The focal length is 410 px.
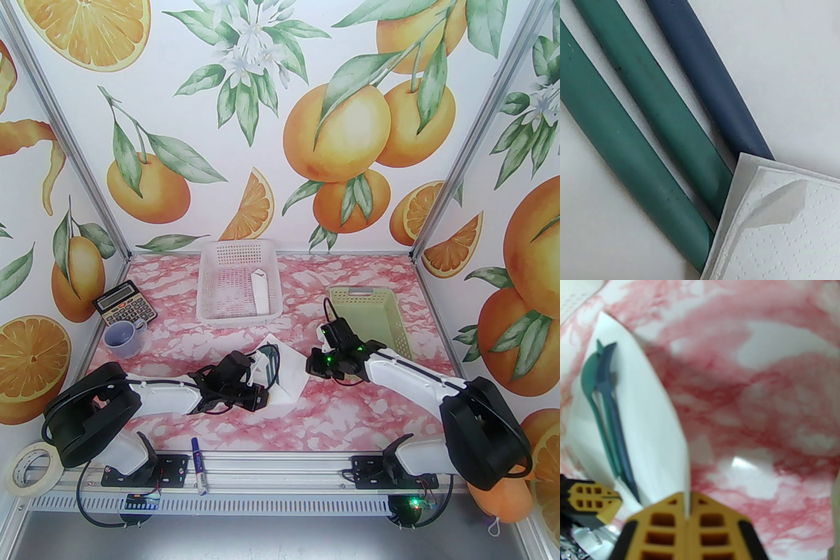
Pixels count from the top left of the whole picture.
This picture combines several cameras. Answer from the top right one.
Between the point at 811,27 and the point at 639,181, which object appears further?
the point at 811,27

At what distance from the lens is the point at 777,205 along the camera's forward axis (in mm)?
90

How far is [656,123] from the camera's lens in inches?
3.21

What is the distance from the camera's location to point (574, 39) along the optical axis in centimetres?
7.4

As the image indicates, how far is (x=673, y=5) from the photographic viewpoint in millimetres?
82

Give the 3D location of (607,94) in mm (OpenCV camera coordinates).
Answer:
(-17, -8, 75)

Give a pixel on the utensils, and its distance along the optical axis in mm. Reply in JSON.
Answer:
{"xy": [573, 64], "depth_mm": 72}

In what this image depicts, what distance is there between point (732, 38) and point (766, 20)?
1.2 cm

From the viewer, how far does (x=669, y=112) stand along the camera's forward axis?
0.081 metres

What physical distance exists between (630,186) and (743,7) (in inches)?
1.96

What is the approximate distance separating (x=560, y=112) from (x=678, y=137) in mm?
24

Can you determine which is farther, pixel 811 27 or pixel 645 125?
pixel 811 27

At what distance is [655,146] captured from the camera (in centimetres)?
8.5

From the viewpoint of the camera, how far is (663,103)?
0.265ft

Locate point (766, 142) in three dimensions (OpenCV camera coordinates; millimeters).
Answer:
(16, 0, 98)

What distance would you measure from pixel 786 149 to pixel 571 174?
5.3cm

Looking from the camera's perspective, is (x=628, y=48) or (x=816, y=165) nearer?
(x=628, y=48)

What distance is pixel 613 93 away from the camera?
76mm
